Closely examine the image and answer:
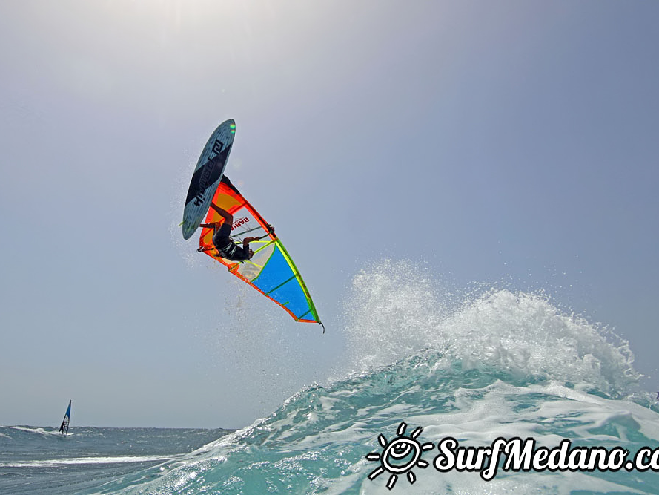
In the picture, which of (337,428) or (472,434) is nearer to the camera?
(472,434)

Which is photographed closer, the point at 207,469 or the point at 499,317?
the point at 207,469

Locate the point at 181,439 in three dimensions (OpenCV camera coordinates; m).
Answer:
(-12.81, 16.61, 38.05)

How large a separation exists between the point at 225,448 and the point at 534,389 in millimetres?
3819

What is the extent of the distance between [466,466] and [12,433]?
39.1m

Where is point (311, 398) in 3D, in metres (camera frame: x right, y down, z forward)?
(-0.25, 2.13, 6.19)

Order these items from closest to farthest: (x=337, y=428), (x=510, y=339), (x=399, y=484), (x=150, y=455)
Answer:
(x=399, y=484), (x=337, y=428), (x=510, y=339), (x=150, y=455)

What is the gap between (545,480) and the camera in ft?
9.08

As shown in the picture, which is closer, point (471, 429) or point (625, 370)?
point (471, 429)

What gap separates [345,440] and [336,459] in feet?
2.30

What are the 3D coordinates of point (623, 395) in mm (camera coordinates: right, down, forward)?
(3708, 1861, 5496)

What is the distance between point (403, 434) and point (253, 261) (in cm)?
589

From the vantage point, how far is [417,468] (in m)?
3.14

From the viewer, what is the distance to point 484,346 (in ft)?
23.3

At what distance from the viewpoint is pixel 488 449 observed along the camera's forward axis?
3418mm

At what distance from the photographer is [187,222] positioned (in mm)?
7037

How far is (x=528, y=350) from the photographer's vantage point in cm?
677

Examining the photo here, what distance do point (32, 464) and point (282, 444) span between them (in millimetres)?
11406

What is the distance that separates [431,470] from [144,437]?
4783cm

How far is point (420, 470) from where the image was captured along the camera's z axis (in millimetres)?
3105

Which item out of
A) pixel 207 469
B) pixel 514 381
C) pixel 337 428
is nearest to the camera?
pixel 207 469

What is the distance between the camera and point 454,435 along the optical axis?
151 inches

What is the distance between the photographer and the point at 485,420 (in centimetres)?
437
